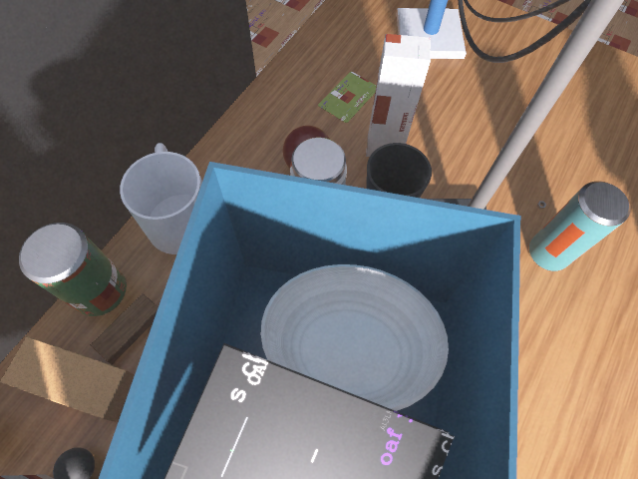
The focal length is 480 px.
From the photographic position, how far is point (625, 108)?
720 mm

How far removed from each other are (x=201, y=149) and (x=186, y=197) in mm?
81

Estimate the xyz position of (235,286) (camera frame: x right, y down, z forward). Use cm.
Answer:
(-9.8, 5.6, 56.7)

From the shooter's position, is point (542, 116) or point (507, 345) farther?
point (542, 116)

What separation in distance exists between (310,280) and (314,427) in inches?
6.22

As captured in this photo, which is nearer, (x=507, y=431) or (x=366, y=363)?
(x=507, y=431)

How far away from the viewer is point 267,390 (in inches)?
12.90

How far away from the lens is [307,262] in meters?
0.552

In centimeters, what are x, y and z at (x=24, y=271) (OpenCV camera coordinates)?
(-28.6, 3.1, 46.6)

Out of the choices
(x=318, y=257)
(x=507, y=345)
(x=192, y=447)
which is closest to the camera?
(x=192, y=447)

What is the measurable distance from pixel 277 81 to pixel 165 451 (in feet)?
1.753

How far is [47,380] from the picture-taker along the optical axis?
0.503 meters

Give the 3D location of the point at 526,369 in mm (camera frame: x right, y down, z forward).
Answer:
(239, 150, 552)

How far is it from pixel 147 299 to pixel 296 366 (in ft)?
0.791

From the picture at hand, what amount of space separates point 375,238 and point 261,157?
0.274 metres

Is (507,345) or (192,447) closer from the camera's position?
(192,447)

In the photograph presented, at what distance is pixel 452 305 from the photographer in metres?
0.546

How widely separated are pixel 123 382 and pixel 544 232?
508 mm

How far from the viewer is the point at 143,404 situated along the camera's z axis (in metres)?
0.341

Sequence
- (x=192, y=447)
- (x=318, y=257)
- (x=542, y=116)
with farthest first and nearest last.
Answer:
(x=318, y=257) > (x=542, y=116) > (x=192, y=447)

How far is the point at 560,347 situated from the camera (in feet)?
1.850

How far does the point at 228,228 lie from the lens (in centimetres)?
48.6

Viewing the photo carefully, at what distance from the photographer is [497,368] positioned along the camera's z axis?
14.22 inches
